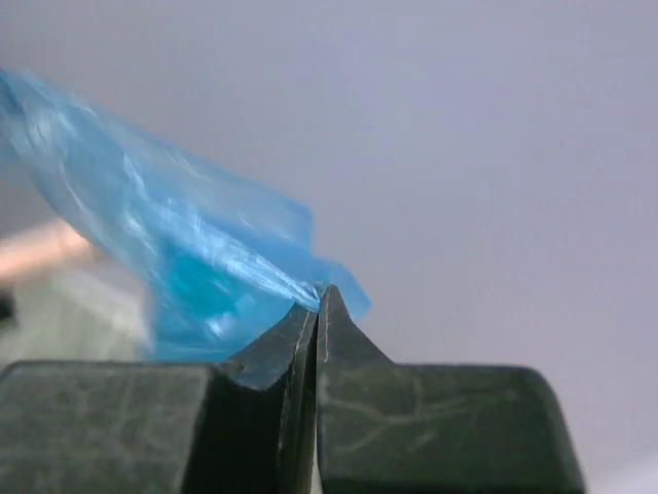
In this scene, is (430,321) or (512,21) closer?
(512,21)

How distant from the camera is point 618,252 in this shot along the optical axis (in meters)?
0.398

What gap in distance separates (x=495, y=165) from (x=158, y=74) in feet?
1.305

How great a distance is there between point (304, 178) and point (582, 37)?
30.0cm

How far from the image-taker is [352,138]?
1.443ft

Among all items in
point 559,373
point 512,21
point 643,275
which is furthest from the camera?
point 559,373

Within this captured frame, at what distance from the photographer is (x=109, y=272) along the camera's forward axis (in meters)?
0.691

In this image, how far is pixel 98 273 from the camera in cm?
70.1

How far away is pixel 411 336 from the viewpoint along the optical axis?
540 millimetres

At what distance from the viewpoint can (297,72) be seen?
16.86 inches

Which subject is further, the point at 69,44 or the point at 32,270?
the point at 69,44

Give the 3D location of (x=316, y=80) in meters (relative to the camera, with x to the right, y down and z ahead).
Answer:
(-0.022, -0.173, 0.426)

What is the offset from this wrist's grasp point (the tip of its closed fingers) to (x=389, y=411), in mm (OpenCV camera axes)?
(9, -5, -118)

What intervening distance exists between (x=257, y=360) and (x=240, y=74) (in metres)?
0.435

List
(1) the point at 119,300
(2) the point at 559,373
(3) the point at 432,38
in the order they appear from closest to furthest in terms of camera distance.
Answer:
(3) the point at 432,38, (2) the point at 559,373, (1) the point at 119,300

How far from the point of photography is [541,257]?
1.411ft

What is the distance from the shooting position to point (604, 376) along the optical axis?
46.7 centimetres

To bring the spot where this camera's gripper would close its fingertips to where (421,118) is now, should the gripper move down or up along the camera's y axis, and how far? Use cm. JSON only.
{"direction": "up", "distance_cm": 14.5}

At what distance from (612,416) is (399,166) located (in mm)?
402

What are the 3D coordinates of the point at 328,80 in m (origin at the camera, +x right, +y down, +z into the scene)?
(-0.009, -0.171, 0.421)

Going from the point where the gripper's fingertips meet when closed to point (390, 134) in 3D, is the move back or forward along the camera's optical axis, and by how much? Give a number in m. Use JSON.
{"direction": "forward", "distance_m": 0.274}

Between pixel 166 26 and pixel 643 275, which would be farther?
pixel 166 26

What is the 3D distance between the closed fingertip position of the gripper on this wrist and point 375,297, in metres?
0.389

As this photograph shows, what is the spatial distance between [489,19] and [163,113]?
1.253 feet

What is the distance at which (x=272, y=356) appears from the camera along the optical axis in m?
0.084

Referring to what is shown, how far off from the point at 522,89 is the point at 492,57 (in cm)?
3.9

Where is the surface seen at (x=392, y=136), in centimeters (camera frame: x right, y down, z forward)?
(5.8, -11.4, 42.3)
